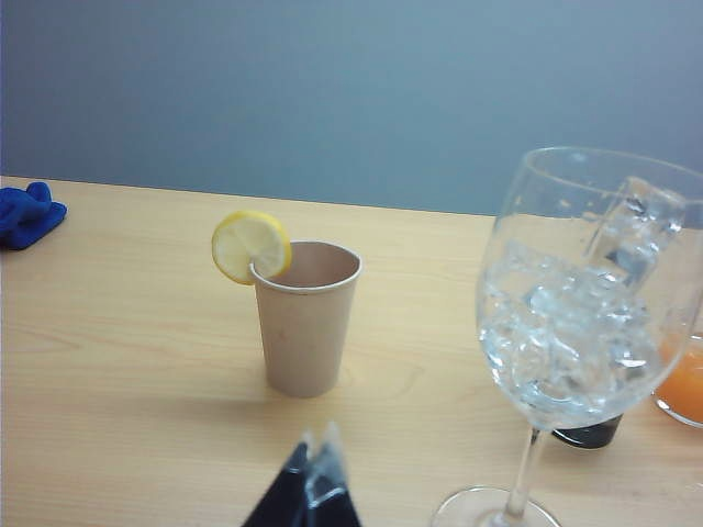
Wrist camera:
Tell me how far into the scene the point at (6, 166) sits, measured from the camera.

I'd say 0.728 m.

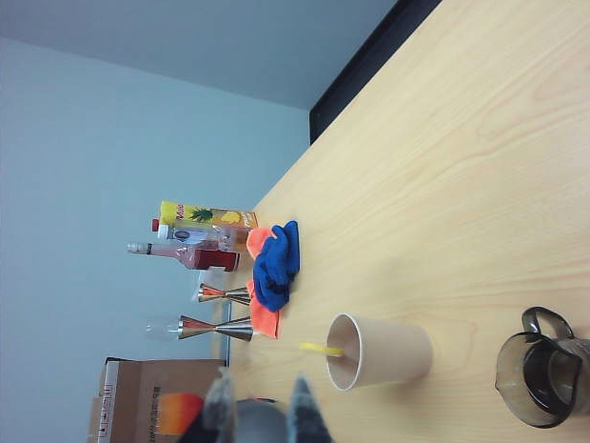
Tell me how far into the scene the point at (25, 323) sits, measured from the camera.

I'd say 1.726 m.

